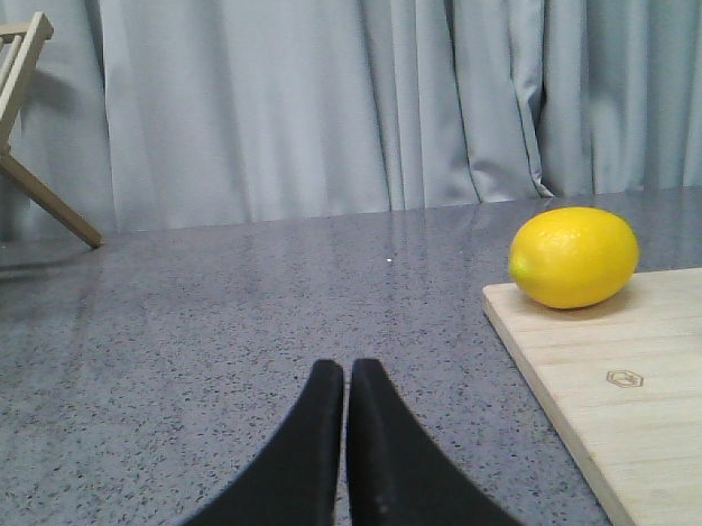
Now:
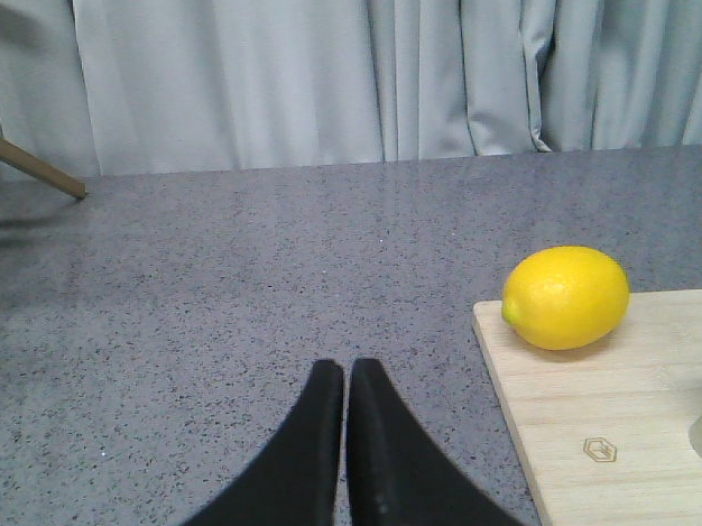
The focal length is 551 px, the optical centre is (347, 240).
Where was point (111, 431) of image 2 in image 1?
[104, 402]
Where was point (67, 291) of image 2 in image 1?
[74, 307]
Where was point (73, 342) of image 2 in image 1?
[74, 341]
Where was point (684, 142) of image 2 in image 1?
[685, 184]
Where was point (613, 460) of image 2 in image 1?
[640, 385]
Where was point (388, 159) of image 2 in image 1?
[395, 208]
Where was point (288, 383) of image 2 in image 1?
[292, 359]
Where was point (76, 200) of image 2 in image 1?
[92, 248]
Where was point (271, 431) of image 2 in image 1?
[273, 394]
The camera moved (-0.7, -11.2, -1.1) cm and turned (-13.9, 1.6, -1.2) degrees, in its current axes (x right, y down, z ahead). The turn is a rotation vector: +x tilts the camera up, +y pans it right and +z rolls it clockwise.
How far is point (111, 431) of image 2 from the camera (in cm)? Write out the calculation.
Same point in image 1: (104, 402)
Lens distortion: small
Corrected for the turn = (104, 402) rotated by (13.9, -1.6, 1.2) degrees = (93, 260)
Shift in y = 260 - 431 = -171 px
Pixels from centre = 260 - 240 = 20 px
Depth = (focal length * move down - pixels from centre * move ahead) / shift = (551 * (-11.2) - 20 * (-1.1)) / (-171) = (-6171.2 - (-22)) / (-171) = -6149.2 / (-171) = 36.0 cm
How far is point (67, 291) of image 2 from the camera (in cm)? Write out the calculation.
Same point in image 1: (74, 307)
Lens distortion: small
Corrected for the turn = (74, 307) rotated by (13.9, -1.6, 1.2) degrees = (54, 167)
Shift in y = 167 - 291 = -124 px
Pixels from centre = 167 - 240 = -73 px
Depth = (focal length * move down - pixels from centre * move ahead) / shift = (551 * (-11.2) - (-73) * (-1.1)) / (-124) = (-6171.2 - 80.3) / (-124) = -6251.5 / (-124) = 50.4 cm
